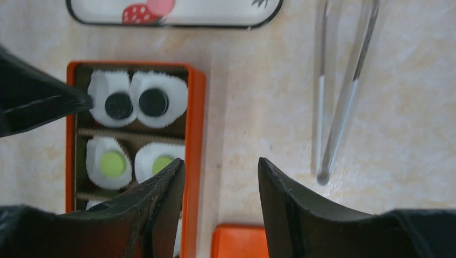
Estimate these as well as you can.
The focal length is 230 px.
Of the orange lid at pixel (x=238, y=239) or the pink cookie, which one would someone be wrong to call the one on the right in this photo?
the pink cookie
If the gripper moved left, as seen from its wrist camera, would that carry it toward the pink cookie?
yes
